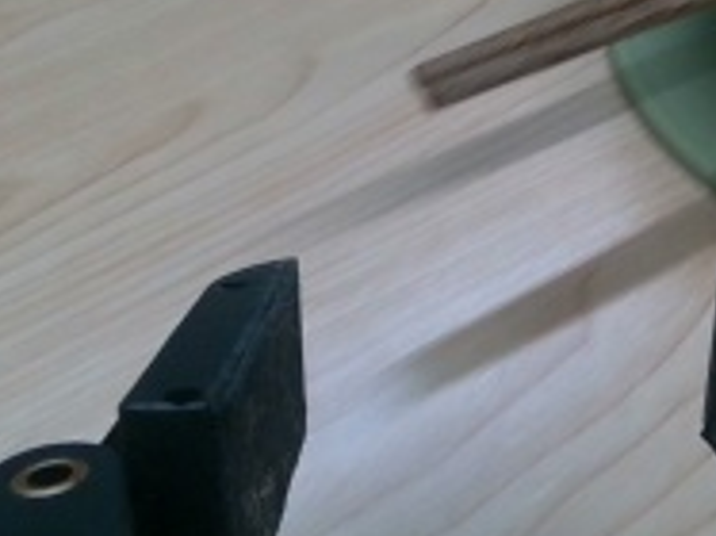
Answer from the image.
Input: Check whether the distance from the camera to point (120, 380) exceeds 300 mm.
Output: nope
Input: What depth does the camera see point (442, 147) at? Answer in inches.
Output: around 11.1 in
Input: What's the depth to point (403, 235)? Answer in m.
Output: around 0.245 m
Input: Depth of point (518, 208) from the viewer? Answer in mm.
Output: around 269 mm
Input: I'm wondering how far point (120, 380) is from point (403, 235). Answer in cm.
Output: around 9.5 cm
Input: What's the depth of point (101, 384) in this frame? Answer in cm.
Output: around 18.2 cm
